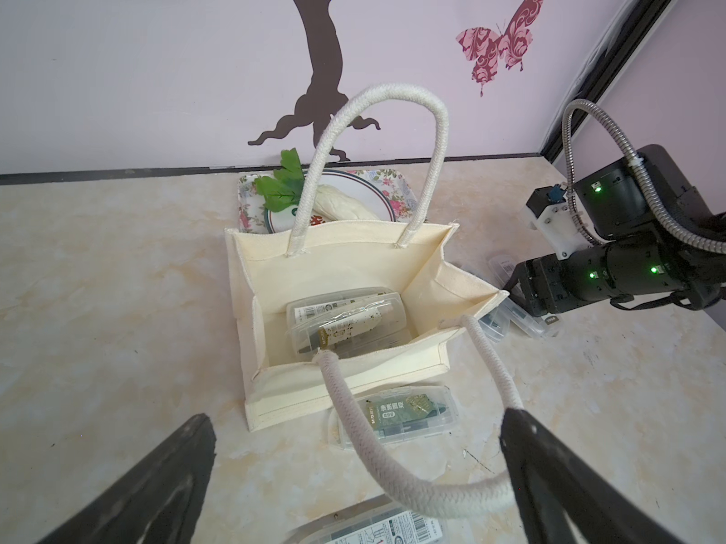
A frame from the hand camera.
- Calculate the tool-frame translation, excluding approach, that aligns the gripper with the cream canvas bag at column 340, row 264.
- left by 0.6 inches, down by 2.5 inches
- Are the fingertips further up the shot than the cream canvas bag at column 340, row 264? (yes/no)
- no
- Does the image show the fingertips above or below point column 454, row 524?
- above
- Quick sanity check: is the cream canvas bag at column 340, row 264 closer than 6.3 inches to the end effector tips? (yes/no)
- no
